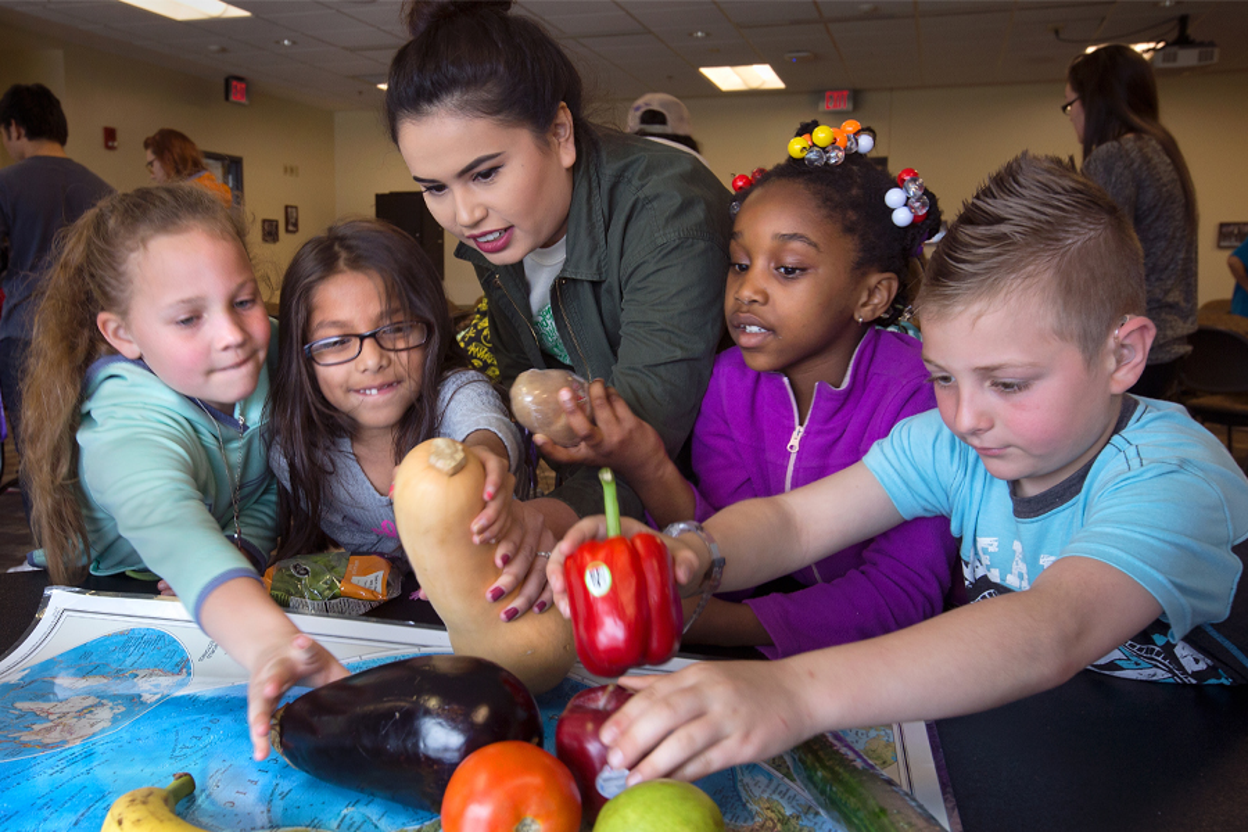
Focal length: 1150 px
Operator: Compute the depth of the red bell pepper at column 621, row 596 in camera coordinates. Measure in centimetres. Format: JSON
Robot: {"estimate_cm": 79.0}
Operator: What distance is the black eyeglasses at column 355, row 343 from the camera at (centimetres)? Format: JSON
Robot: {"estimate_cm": 125.5}
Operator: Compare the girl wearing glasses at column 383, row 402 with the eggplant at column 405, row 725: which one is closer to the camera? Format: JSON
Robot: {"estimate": "eggplant"}
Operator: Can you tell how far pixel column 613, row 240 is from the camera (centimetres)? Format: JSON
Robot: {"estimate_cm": 133.1}
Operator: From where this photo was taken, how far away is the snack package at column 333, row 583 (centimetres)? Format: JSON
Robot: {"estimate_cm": 114.5}
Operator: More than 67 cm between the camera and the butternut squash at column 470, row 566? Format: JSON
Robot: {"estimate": true}
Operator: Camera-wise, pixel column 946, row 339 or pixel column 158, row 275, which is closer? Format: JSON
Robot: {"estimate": "pixel column 946, row 339"}
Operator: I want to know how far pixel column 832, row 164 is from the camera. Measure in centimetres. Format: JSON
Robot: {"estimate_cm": 131.6}
